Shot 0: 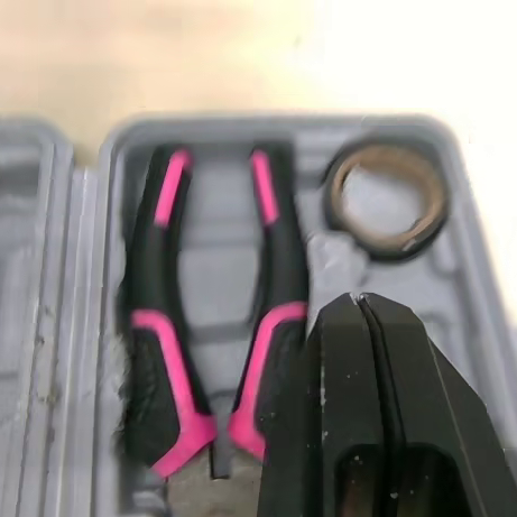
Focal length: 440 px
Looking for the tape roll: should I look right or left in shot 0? right
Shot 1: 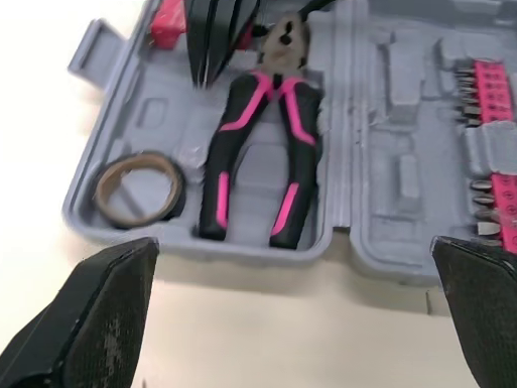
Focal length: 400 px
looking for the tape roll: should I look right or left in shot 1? left
